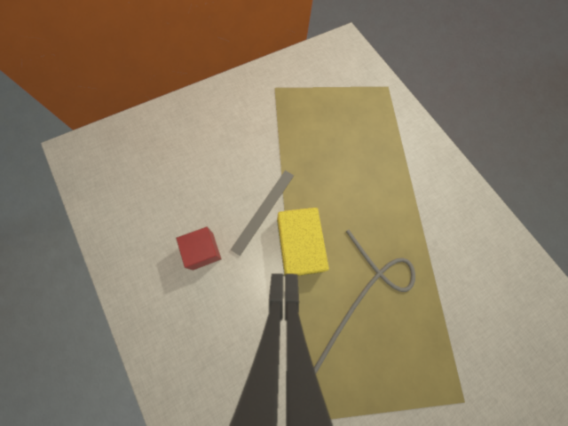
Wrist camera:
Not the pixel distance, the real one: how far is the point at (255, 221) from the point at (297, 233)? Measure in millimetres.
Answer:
75
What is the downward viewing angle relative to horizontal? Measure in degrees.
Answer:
72
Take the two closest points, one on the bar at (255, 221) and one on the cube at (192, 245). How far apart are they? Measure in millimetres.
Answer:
16
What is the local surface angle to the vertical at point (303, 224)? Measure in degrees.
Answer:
90
